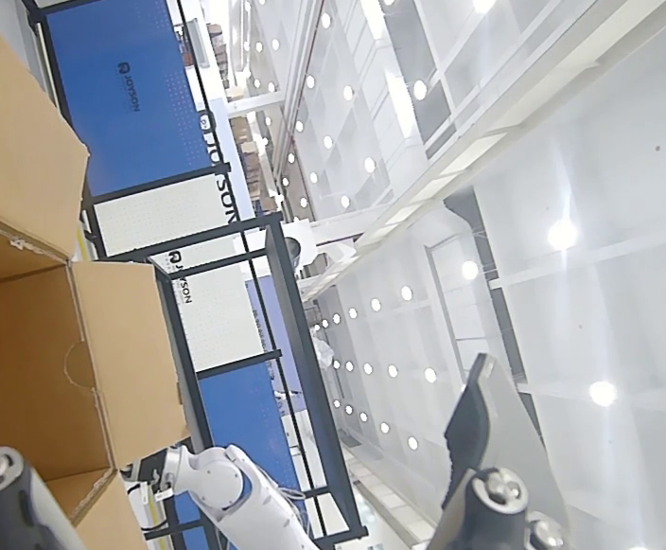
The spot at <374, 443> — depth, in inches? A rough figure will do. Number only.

263

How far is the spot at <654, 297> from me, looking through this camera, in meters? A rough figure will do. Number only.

4.25

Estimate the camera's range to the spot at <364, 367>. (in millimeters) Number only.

6955

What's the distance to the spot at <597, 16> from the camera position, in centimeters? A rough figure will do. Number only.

403

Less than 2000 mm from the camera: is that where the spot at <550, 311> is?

No.

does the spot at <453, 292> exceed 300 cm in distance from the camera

Yes.

